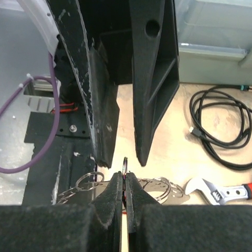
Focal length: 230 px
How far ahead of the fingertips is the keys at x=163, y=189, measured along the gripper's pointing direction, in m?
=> The remaining forward travel before the fingers are even with the keys at x=163, y=189 is 0.116 m.
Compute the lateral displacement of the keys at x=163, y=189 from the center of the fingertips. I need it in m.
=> The horizontal offset in the image from the tool tip to the keys at x=163, y=189 is 0.064 m to the right.
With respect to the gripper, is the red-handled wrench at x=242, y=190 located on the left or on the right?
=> In the photo, the red-handled wrench at x=242, y=190 is found to the right of the gripper.
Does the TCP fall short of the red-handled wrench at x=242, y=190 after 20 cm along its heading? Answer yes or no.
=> no
